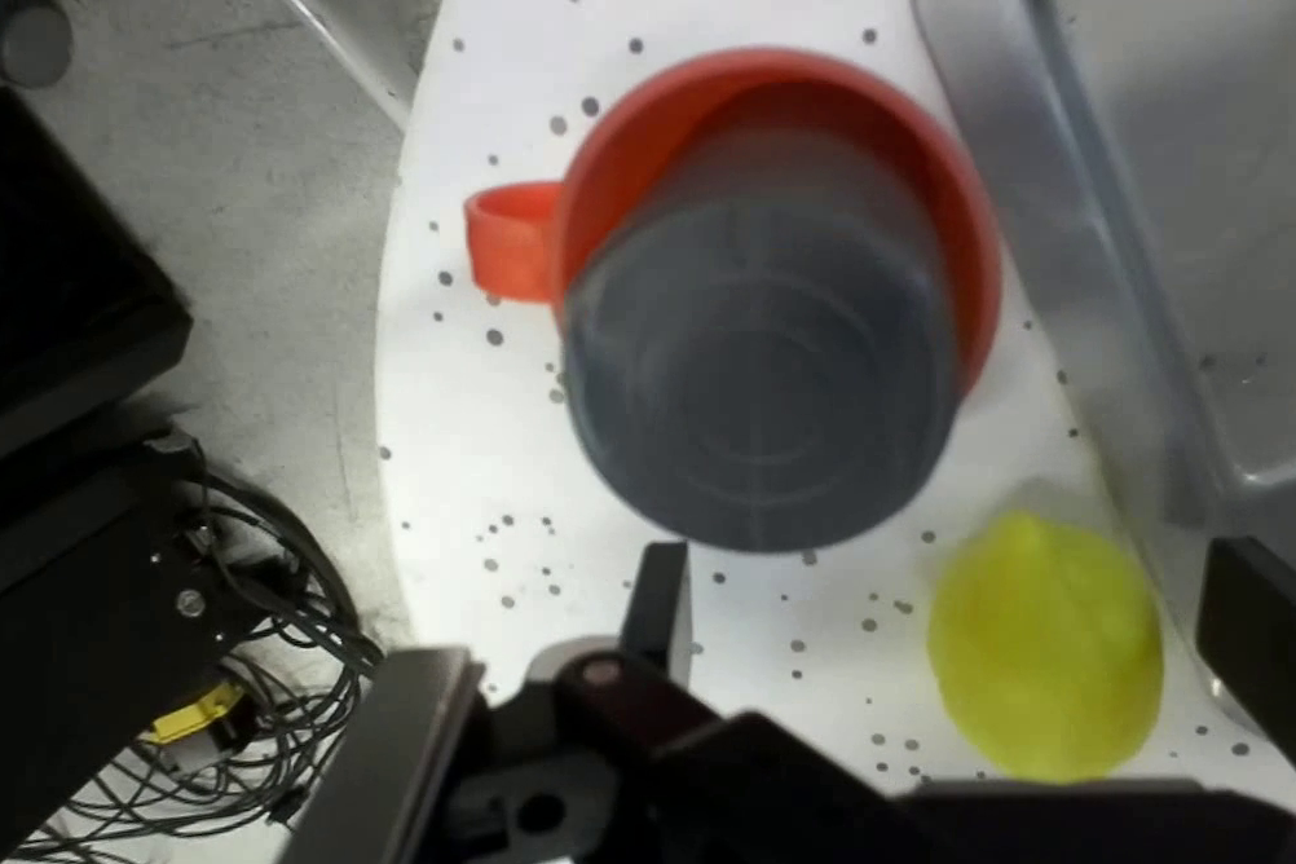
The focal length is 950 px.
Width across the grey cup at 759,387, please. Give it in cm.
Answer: About 4.0cm
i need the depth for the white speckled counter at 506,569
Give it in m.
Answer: About 0.200m
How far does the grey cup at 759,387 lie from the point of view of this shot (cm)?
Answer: About 9.8cm
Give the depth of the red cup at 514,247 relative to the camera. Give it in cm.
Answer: About 13.2cm
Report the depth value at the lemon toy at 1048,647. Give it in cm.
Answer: About 14.9cm
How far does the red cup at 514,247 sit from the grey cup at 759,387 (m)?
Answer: About 0.054m
